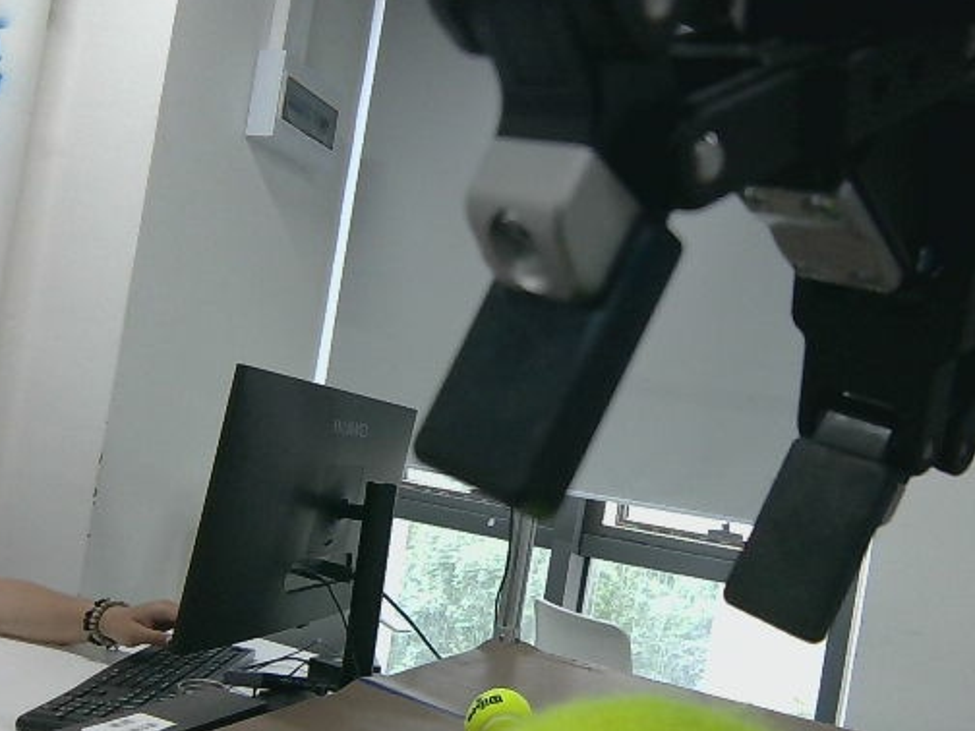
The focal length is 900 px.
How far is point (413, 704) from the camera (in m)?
0.999
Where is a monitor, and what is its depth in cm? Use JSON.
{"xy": [293, 534], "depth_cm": 111.2}
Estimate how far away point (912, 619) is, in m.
2.229
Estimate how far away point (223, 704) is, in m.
1.016
